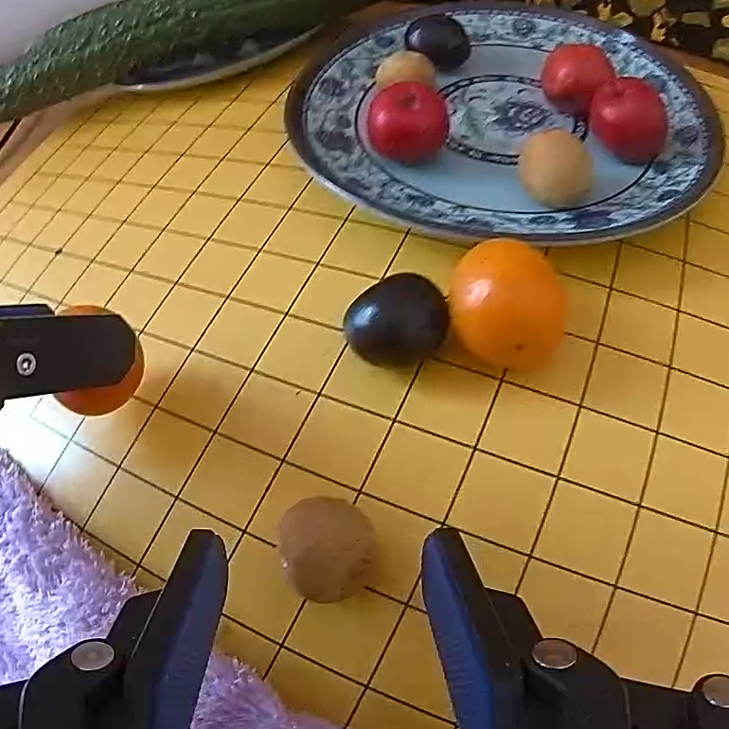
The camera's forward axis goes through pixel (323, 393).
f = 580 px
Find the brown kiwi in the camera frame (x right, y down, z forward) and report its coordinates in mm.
(0, 34, 124)
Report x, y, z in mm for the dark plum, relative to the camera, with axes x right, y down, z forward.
(18, -19, 150)
